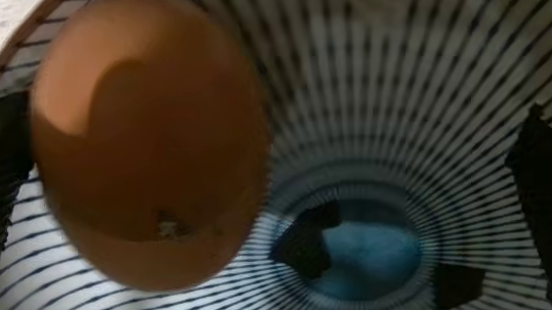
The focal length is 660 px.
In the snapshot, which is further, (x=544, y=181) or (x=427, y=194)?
(x=427, y=194)

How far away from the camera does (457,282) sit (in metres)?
0.168

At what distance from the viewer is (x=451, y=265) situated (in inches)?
6.49

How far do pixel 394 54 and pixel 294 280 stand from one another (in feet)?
0.206

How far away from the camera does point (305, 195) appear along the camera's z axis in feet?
0.511

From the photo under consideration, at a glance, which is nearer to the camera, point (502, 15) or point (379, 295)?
point (502, 15)

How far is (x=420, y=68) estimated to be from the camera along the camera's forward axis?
140 mm

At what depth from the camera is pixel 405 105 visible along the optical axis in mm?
145

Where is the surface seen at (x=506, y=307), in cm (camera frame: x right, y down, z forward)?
(5.6, 3.8, 17.0)

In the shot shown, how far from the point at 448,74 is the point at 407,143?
18mm

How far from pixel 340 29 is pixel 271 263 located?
0.201ft

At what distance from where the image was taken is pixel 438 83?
0.466 ft

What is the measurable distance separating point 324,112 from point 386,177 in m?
0.022

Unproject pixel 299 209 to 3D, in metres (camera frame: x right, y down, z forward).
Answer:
(0.005, 0.013, 0.158)

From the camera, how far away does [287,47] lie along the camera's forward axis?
13.9 cm

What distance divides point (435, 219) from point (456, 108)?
0.093 ft

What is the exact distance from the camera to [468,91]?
0.143m

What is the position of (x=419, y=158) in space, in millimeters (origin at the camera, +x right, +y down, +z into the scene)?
(31, 1, 151)

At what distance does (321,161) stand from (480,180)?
36 mm

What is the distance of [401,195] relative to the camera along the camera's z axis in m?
0.155
